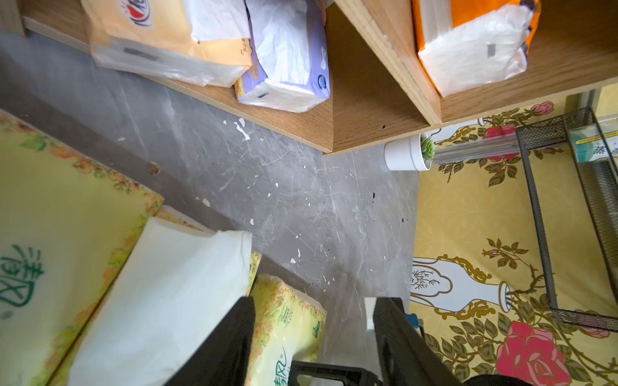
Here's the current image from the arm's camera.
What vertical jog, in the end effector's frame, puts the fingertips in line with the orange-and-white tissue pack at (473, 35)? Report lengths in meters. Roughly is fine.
0.11 up
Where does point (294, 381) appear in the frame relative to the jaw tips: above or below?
below
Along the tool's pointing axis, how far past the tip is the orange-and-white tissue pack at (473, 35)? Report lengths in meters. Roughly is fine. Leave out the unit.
0.13
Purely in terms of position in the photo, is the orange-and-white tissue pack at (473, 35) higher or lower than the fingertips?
higher
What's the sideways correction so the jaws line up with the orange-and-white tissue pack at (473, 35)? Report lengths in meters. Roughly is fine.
0.12 right
